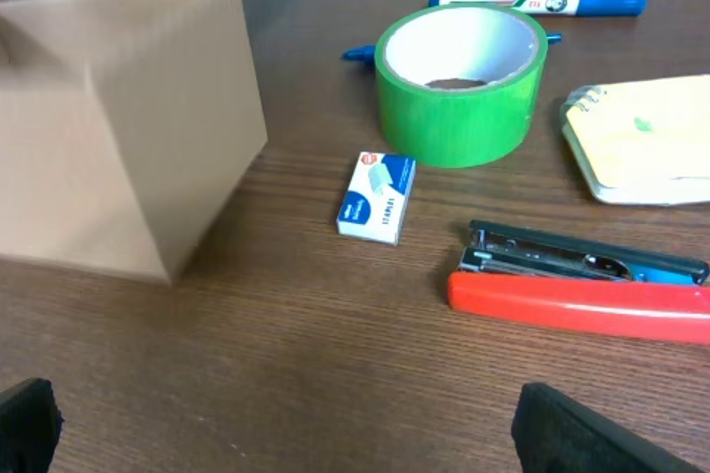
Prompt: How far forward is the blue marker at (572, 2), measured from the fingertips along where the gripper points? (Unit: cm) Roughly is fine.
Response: 29 cm.

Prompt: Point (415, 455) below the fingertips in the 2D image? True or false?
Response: True.

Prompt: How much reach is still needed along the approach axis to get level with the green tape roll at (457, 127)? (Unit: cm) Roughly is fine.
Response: 18 cm.

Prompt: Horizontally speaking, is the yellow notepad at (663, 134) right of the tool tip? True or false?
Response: True.

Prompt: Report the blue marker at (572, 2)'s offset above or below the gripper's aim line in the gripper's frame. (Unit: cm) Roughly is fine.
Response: 8 cm up.

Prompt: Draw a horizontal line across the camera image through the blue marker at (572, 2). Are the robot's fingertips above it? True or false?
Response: False.

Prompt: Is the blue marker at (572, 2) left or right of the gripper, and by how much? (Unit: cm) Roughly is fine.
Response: 19 cm to the right.

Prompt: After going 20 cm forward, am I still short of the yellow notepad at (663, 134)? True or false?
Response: False.

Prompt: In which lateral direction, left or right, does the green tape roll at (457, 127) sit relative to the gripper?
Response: Right.

